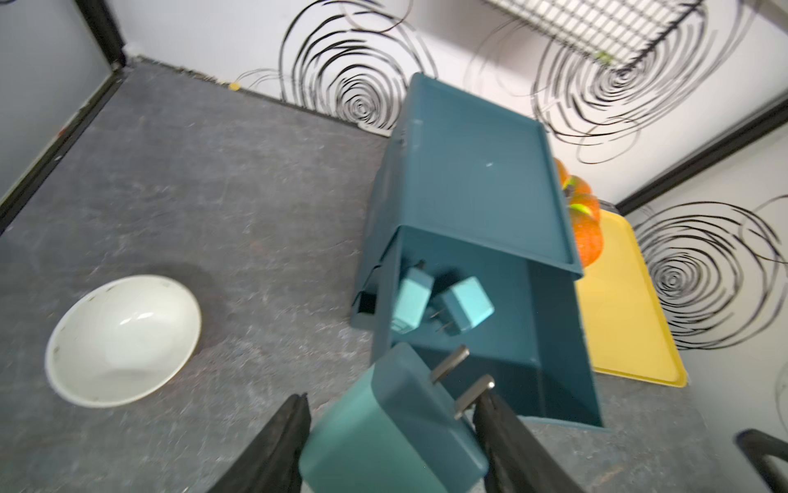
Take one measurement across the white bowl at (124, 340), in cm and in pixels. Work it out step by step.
Real span ≈ 11.5 cm
Opposite edges: (95, 289), (149, 393)
Span in the image = √((149 - 95)² + (393 - 289)²) = 117 px
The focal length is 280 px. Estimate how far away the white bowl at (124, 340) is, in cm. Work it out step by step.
Depth = focal length × real span / span in the image = 280 × 11.5 / 117 = 27.5 cm
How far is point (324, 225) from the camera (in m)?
0.452
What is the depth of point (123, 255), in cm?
34.9
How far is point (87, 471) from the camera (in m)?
0.263
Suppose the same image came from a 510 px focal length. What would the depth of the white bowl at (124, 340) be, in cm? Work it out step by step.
Depth = focal length × real span / span in the image = 510 × 11.5 / 117 = 50.1 cm
